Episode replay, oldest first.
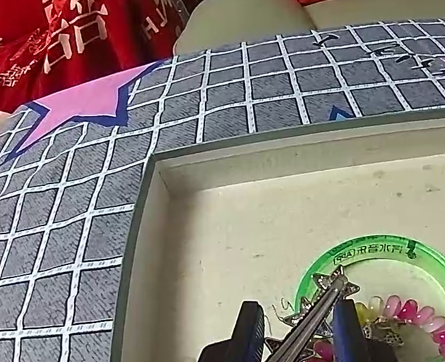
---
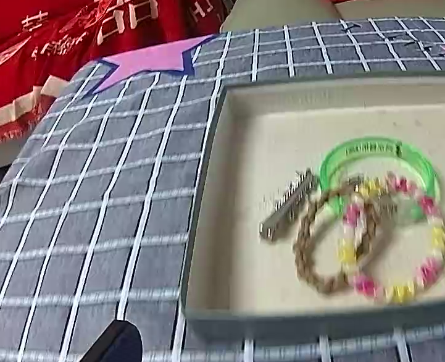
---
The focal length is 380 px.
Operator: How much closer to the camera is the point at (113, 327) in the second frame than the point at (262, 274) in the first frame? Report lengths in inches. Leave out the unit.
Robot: 3.4
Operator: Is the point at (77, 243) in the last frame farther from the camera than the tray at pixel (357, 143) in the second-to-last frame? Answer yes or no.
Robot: yes
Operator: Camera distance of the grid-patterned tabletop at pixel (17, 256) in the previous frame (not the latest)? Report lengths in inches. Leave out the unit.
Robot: 9.8
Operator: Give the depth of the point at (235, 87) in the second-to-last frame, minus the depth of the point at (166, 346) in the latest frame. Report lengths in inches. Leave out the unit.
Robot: 5.3
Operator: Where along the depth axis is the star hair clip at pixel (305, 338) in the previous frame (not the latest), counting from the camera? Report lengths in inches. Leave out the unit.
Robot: 4.5
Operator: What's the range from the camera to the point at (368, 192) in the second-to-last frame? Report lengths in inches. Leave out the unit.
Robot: 8.1
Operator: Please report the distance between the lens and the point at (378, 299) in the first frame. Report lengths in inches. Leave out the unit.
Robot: 6.0
